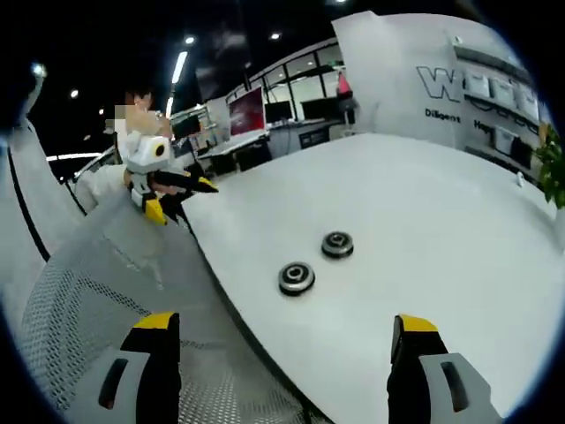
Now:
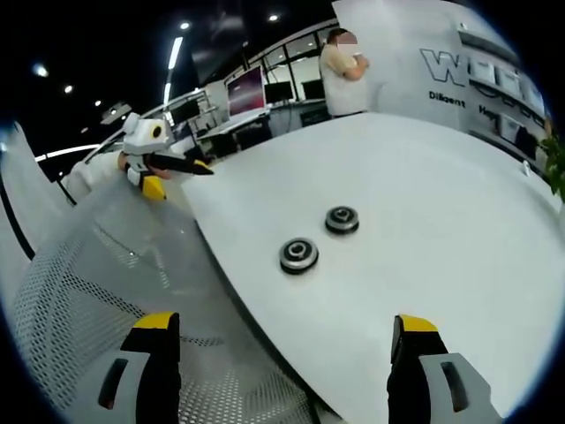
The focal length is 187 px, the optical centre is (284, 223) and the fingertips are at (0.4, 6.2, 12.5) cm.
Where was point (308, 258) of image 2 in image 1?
[305, 280]
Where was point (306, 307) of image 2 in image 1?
[304, 327]
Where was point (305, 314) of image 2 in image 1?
[304, 333]
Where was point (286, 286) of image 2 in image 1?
[285, 307]
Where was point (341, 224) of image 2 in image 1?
[336, 249]
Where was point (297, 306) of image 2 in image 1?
[295, 326]
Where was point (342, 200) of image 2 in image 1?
[337, 224]
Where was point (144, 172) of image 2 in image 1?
[146, 195]
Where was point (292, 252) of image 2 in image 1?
[290, 275]
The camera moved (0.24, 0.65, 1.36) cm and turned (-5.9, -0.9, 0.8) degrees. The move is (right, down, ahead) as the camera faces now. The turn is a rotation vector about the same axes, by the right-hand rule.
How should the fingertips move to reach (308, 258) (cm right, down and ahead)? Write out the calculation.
Match in image 1: (305, 280)
Lens distortion: small
With the camera's turn undone = (305, 280) rotated by (5.9, 0.9, -0.8) degrees = (308, 259)
Parallax in y = 259 − 258 = 1 px, too small to triangulate
Depth by eye ≈ 19.0 cm
Right of the camera = (x − centre x) × depth / focal length = (308 − 284) × 19.0 / 187 = 2.4 cm
Down from the camera = (y − centre y) × depth / focal length = (258 − 223) × 19.0 / 187 = 3.6 cm
From the fingertips = (right, down, depth) − fingertips = (2.4, 3.6, 19.0) − (0.4, 6.2, 12.5) = (2.0, -2.6, 6.5) cm
Between the fingers? no
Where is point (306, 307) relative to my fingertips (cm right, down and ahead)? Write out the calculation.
Match in image 1: (304, 327)
Lens distortion: too large to triangulate
Depth by eye ≈ 16.7 cm
Right of the camera ≈ 2.1 cm
Down from the camera ≈ 8.2 cm
From the fingertips = (right, down, depth) − fingertips = (2.1, 8.2, 16.7) − (0.4, 6.2, 12.5) = (1.7, 2.0, 4.2) cm
Between the fingers? no
